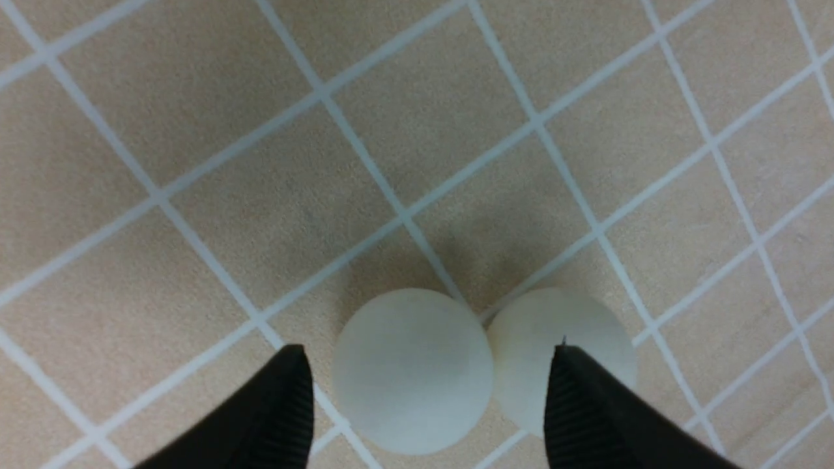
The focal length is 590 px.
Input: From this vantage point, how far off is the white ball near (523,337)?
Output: 5.7 inches or so.
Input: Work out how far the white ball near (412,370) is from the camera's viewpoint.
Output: It's 5.1 inches away.
